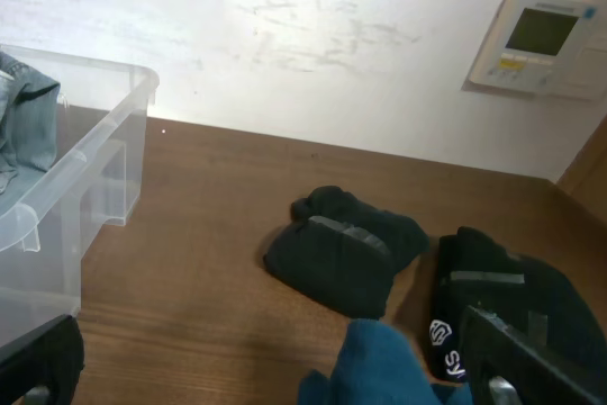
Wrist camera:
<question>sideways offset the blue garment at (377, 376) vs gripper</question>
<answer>0.052 m to the right, roughly.</answer>
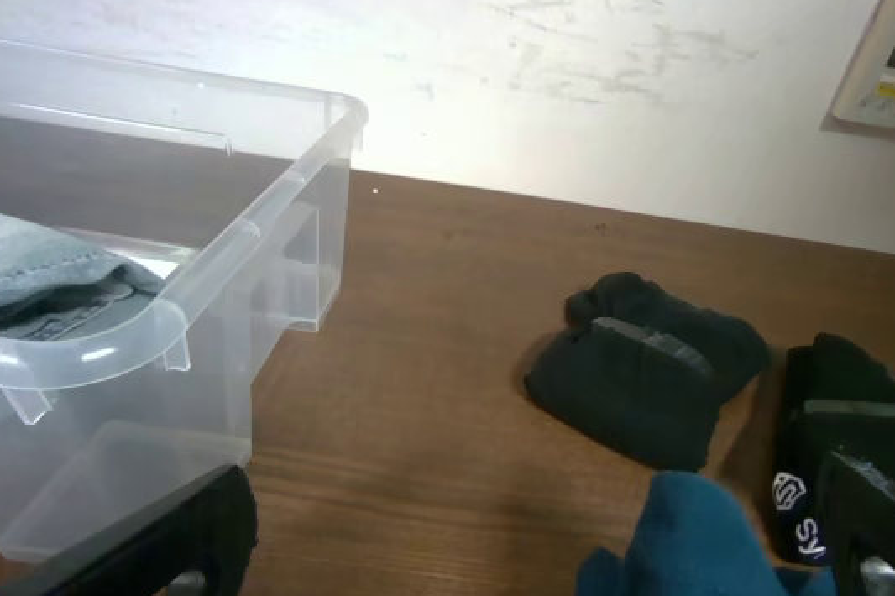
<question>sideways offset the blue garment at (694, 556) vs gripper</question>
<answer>0.052 m to the right, roughly.</answer>
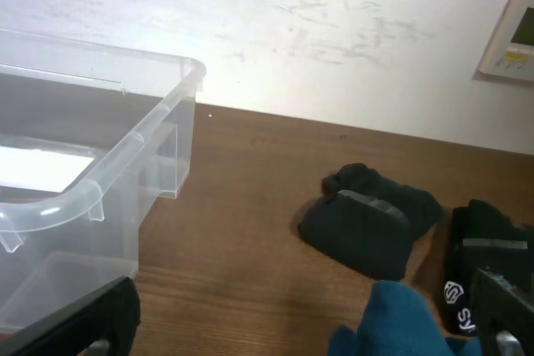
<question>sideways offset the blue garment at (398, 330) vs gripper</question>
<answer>0.052 m to the right, roughly.</answer>
